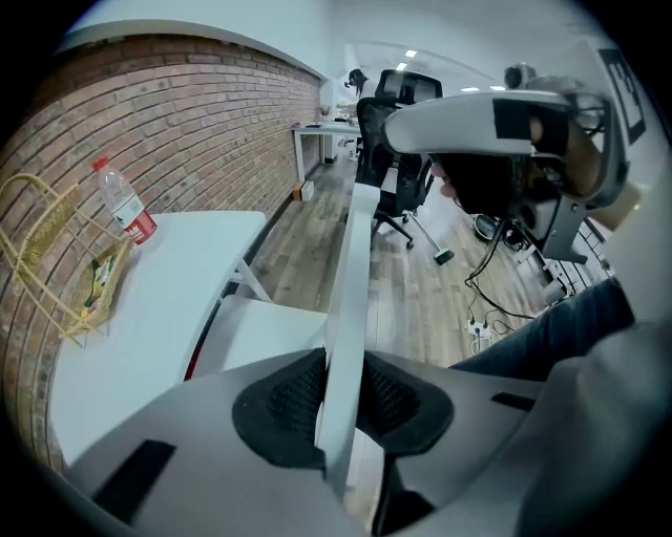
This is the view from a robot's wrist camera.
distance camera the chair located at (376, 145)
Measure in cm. It's 79.3 centimeters away.
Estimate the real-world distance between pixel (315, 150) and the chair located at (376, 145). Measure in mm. approx 1852 millimeters
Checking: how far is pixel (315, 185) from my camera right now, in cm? Estimated at 201.0 centimeters.
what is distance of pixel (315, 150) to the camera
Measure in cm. I'd estimate 212.7 centimeters.
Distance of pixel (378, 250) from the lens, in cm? I'd say 130.8 centimeters.
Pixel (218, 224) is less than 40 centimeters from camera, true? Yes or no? Yes
